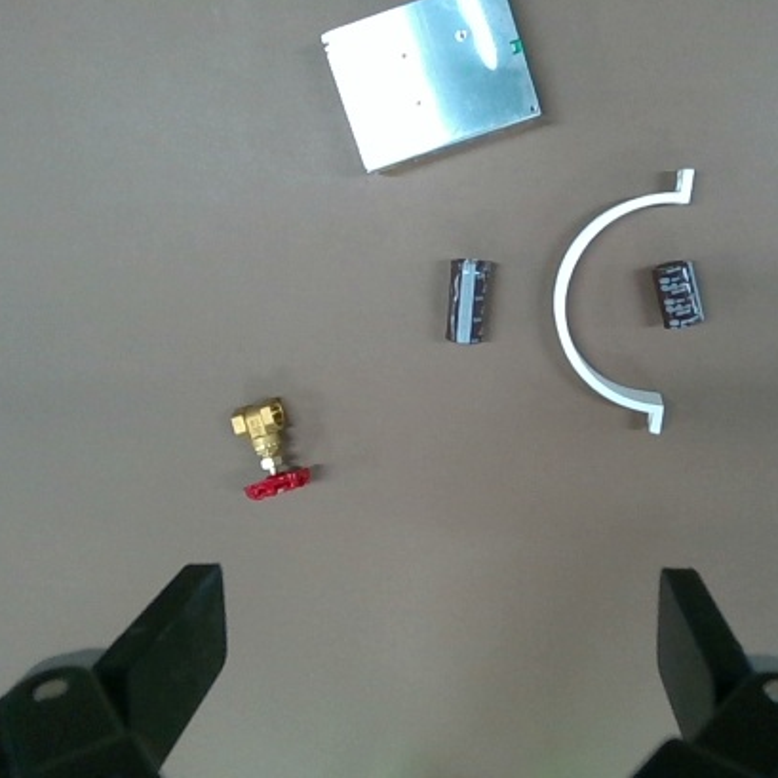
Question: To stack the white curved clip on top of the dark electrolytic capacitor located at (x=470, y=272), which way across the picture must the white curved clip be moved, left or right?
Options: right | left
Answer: left

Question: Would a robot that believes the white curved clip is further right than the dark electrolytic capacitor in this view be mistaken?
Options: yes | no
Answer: no

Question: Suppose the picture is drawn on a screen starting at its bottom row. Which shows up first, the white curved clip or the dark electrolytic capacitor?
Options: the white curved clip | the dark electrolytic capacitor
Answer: the white curved clip

